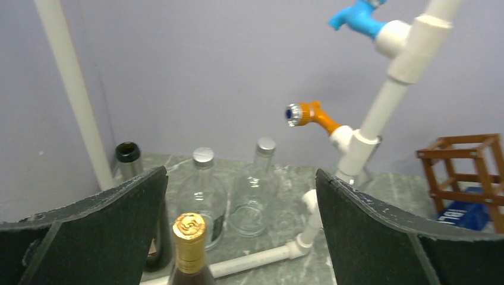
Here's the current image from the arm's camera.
Someone says the wine bottle seen at column 191, row 272 is farther from the camera than the silver cap seen at column 204, row 154. Are they right?
No.
If the rule is 'grab the wine bottle seen at column 191, row 272 unless it is farther from the camera than the silver cap seen at column 204, row 154', should the wine bottle seen at column 191, row 272 be grabbed?
Yes.
